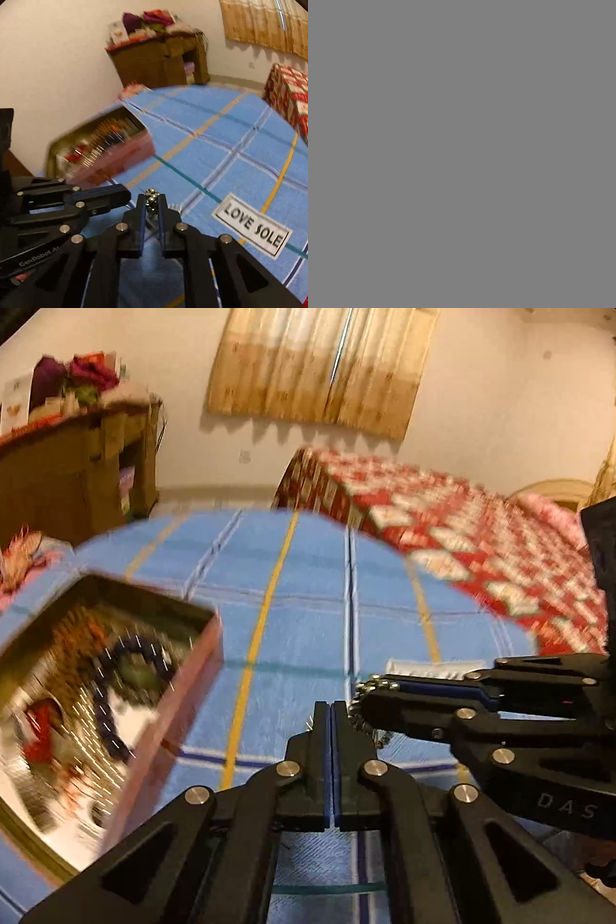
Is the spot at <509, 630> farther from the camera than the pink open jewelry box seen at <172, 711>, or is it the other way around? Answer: spot at <509, 630>
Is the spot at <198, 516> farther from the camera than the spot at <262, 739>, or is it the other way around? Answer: spot at <198, 516>
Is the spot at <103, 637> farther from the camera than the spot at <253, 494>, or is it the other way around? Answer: spot at <253, 494>
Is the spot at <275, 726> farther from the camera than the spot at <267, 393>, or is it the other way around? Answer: spot at <267, 393>
